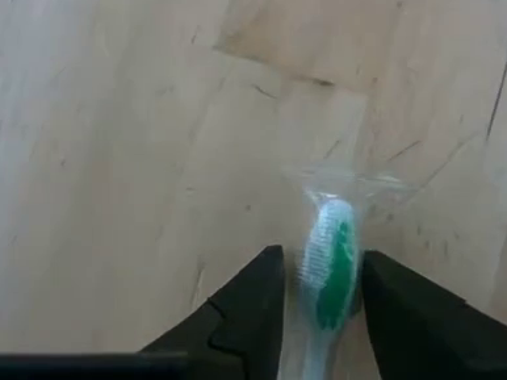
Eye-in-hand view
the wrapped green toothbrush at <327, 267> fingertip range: 0.4 centimetres
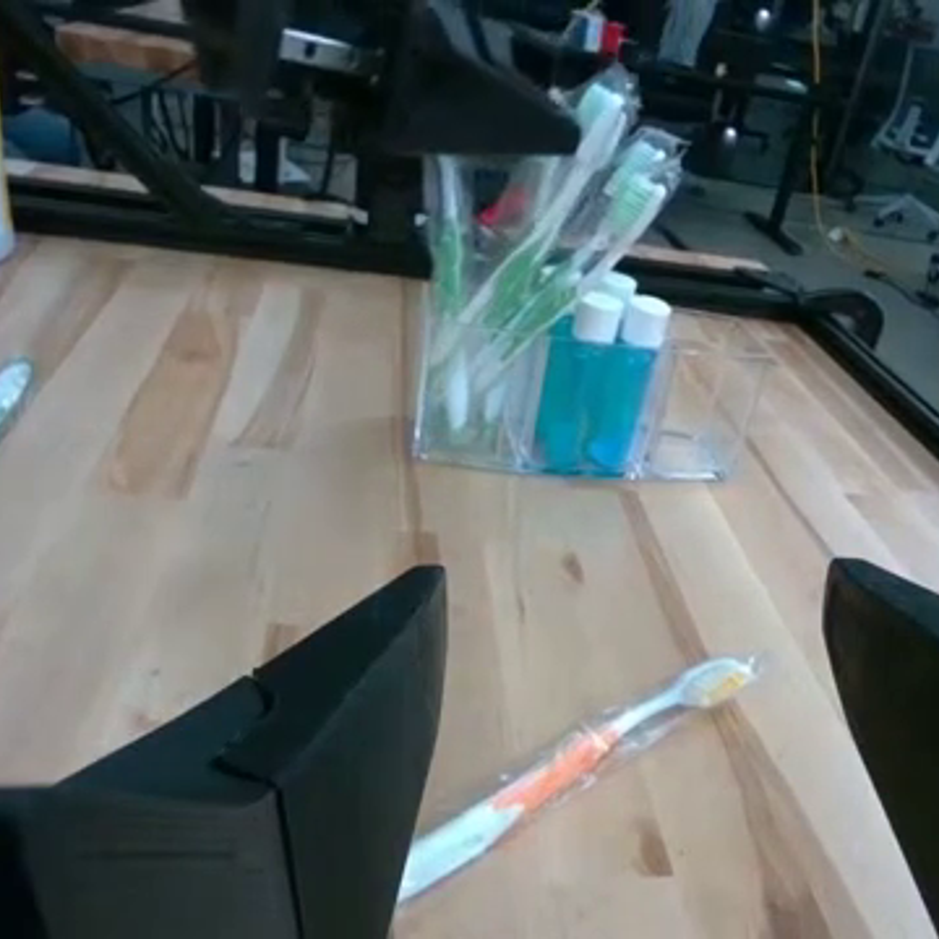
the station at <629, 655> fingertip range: 24.3 centimetres
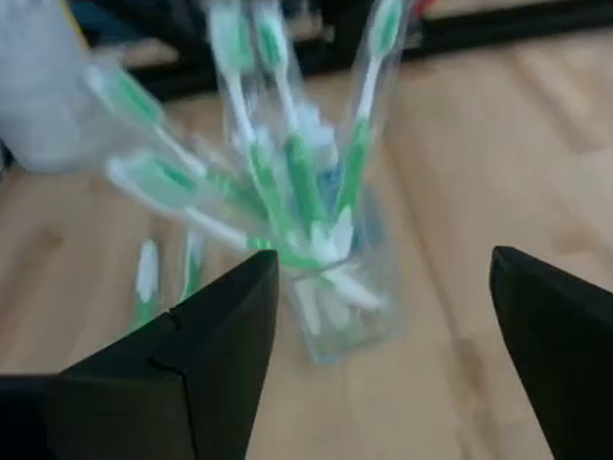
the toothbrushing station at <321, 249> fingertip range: 13.1 centimetres
